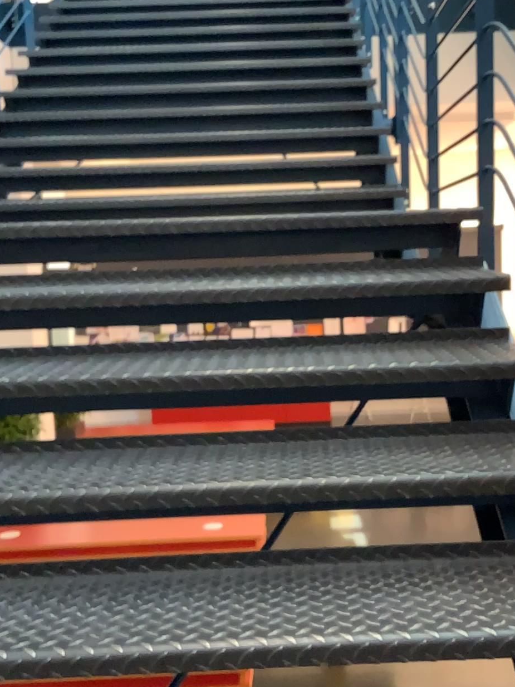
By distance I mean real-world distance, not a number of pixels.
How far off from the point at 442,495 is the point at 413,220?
46.5 inches

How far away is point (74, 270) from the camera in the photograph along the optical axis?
2.46 m

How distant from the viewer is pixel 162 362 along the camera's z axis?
2107mm

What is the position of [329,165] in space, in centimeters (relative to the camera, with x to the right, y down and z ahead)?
(34, -85, 428)

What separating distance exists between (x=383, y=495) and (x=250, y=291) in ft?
2.89

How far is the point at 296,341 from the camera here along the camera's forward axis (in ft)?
7.27

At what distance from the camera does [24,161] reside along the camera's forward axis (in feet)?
14.7

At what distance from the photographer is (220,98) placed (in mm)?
4948

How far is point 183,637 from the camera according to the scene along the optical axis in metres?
1.39

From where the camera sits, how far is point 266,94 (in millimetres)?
4938

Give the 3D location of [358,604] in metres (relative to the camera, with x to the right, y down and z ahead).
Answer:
(0.17, 0.43, 1.46)

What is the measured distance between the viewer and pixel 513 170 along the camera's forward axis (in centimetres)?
234

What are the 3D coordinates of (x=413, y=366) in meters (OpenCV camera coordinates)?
(0.36, 0.05, 2.05)

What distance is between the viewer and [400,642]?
53.4 inches

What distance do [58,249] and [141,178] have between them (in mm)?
1809

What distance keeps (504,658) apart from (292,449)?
1.89 ft

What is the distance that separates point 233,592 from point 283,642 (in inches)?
7.5

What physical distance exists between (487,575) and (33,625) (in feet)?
2.53
